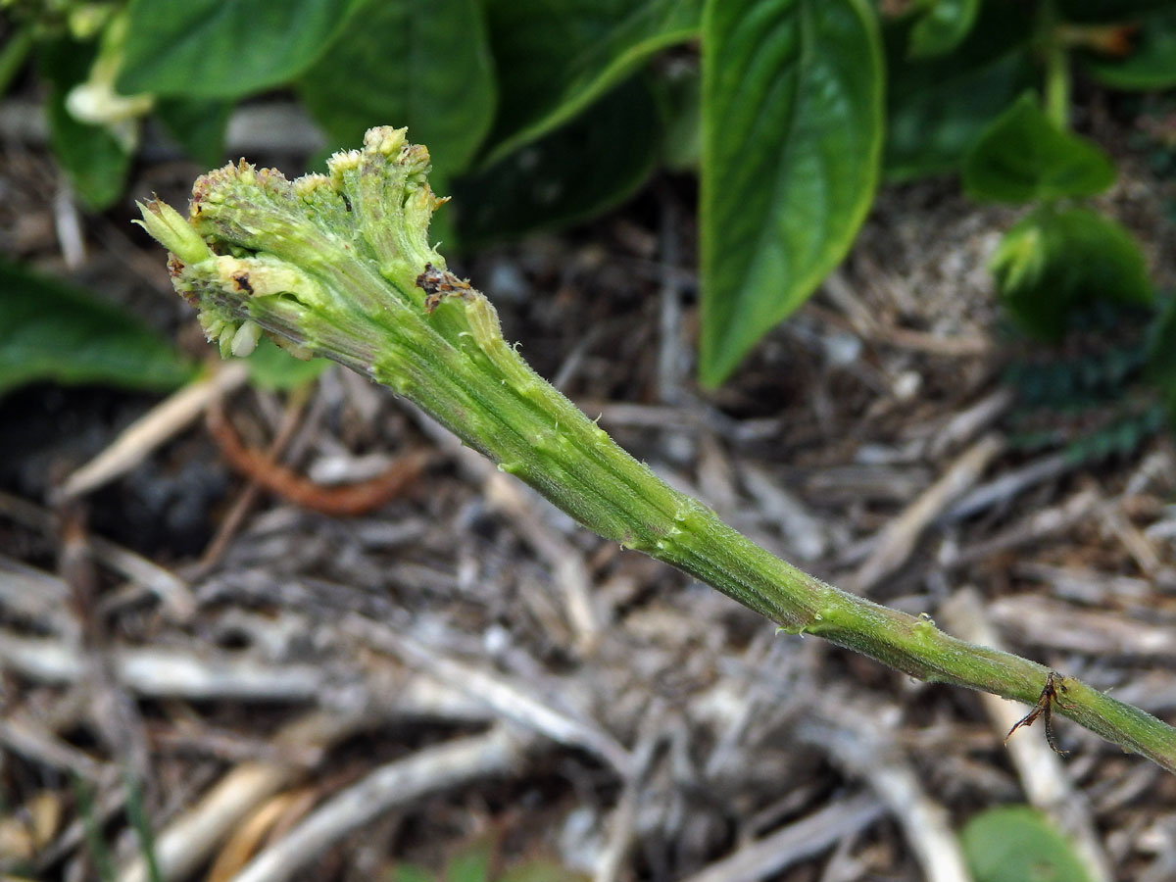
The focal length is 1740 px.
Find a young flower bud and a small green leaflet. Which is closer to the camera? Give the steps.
Young flower bud: at (172, 231), depth ≈ 17.3 cm
Small green leaflet: at (1034, 160), depth ≈ 26.1 cm
Comparison: 17.3 < 26.1
Closer to the camera: young flower bud
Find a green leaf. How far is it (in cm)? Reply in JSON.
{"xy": [563, 171], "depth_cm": 30.0}
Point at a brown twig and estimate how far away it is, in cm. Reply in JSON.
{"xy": [307, 487], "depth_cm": 31.0}
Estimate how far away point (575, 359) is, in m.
0.308
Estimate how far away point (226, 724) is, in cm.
30.4
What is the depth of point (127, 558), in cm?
31.2
